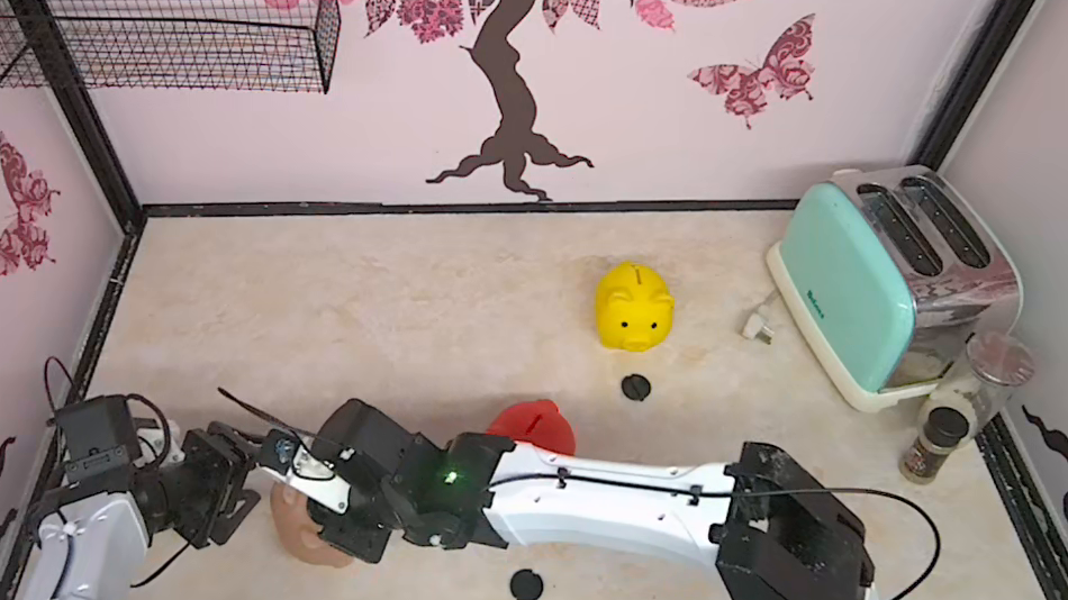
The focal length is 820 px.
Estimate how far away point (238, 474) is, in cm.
78.3
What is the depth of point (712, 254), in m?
1.185
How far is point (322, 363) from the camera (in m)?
1.068
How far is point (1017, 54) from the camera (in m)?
1.043
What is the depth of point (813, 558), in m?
0.524
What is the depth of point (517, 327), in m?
1.090
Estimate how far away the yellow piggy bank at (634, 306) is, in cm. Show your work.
Edge pixels: (634, 260), (634, 352)
Actual size ≈ 11.6 cm
Size in the image = 352 - 260 = 92 px
Distance from the camera = focal length * actual size / size in the image = 820 * 11.6 / 92 = 103.4 cm
